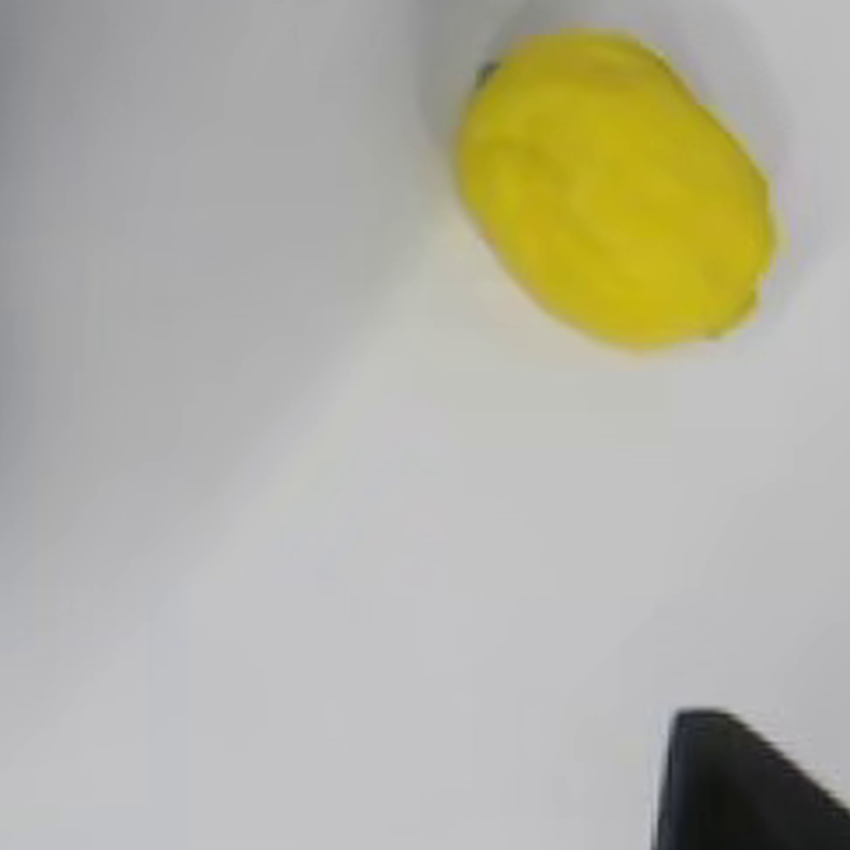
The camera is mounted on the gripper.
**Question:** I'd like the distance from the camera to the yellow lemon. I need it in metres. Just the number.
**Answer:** 0.310

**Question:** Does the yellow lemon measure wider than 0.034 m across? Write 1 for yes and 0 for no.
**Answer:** 1

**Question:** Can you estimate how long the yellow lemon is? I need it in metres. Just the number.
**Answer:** 0.064

